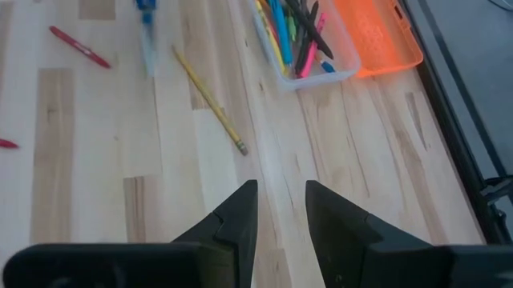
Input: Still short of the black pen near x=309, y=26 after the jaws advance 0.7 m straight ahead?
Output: No
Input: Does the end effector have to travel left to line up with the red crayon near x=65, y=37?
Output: Yes
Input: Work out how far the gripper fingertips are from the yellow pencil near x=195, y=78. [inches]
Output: 11.4 in
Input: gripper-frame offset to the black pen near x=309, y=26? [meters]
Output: Right by 0.069 m / up by 0.088 m / forward by 0.349 m
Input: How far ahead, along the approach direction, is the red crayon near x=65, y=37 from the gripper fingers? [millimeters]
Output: 266 mm
